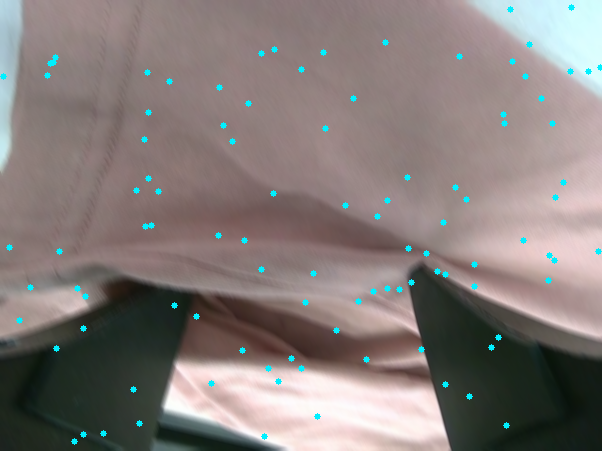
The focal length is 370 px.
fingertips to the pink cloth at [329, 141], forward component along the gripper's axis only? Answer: 14mm.
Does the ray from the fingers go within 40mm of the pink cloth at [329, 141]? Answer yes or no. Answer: No.
